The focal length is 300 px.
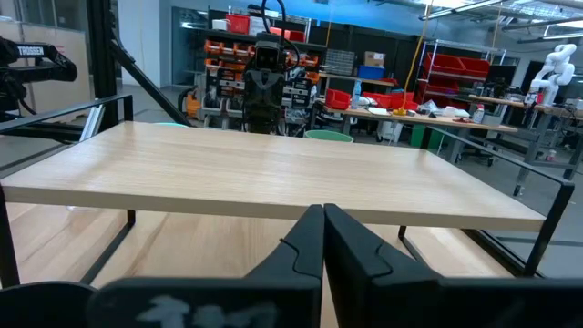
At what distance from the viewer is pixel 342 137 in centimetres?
54.0

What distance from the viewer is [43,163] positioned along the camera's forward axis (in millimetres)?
221

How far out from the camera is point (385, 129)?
463.5 cm

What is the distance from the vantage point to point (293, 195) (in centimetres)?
22.4

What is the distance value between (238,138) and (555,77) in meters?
3.55

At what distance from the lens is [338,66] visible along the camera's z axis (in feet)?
12.01

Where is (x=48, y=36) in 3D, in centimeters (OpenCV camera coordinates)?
(-267.8, -140.9, 320.5)

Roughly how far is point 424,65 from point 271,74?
3725 millimetres

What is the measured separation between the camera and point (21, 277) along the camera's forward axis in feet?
0.98

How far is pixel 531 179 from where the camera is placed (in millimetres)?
3720

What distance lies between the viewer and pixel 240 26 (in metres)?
2.23

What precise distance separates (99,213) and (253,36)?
202.5 cm

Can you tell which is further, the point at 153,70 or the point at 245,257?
the point at 153,70

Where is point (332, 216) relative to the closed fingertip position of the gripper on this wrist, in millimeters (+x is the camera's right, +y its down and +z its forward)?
(2, -3, -18)

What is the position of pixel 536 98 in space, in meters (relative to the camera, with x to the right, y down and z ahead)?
(2.382, -0.648, 2.849)

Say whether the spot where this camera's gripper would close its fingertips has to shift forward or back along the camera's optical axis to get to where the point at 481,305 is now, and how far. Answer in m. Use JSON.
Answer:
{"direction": "back", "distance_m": 0.074}

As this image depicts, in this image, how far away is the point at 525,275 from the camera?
25.5 cm

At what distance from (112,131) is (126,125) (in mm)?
32

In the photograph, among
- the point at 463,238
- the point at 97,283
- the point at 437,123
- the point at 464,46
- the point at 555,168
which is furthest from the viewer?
the point at 464,46

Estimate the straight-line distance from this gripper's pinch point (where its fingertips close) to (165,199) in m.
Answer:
0.13

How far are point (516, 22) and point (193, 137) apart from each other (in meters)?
5.53

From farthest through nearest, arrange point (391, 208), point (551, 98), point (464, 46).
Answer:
point (464, 46)
point (551, 98)
point (391, 208)

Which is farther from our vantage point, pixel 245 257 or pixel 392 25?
pixel 392 25

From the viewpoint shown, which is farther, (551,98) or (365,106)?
(551,98)

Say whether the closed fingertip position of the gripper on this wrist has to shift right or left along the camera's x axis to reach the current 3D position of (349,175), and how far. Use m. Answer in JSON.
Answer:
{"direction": "right", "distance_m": 0.044}

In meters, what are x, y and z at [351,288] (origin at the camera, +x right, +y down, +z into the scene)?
(0.014, 0.029, 0.069)

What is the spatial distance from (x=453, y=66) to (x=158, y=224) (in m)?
4.18
